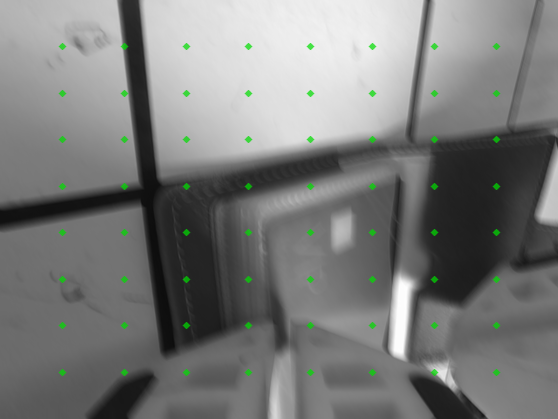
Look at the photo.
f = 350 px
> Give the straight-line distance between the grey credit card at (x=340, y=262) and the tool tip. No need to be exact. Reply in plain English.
Straight-line range from the fingertips to the grey credit card at (x=340, y=262): 0.03m.
